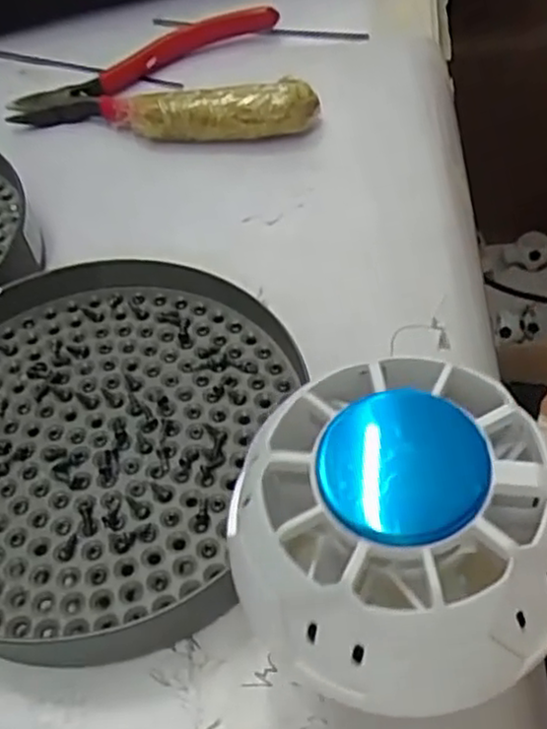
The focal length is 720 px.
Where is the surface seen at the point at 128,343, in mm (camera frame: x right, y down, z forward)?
(-42, -6, 216)

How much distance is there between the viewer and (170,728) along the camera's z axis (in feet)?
0.515

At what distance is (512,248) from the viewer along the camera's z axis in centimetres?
125.5

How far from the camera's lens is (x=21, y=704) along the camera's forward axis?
16.4cm

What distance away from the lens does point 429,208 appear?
254 millimetres

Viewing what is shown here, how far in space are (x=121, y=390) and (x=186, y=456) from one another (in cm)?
3.0

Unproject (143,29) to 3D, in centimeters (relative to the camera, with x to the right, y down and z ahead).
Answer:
(-6.1, -15.9, 36.3)

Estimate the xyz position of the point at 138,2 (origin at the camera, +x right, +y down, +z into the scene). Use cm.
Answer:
(-6.4, -17.3, 36.5)

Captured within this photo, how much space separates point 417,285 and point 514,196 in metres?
1.067

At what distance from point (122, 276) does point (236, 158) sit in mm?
85

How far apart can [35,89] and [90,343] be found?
0.511 ft

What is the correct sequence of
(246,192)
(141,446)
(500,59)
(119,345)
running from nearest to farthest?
1. (141,446)
2. (119,345)
3. (246,192)
4. (500,59)

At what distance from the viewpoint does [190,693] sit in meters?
0.162

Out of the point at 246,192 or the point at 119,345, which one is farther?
the point at 246,192

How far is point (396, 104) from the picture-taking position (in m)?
0.296

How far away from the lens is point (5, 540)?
0.180 metres

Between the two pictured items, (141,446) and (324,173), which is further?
(324,173)

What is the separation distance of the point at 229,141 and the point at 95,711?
0.209m

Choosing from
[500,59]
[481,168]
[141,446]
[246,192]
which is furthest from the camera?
[481,168]

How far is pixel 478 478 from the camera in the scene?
0.109m

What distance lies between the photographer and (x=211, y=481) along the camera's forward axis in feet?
0.605

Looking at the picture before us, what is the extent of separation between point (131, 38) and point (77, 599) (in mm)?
282

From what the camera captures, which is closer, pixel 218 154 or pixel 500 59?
pixel 218 154
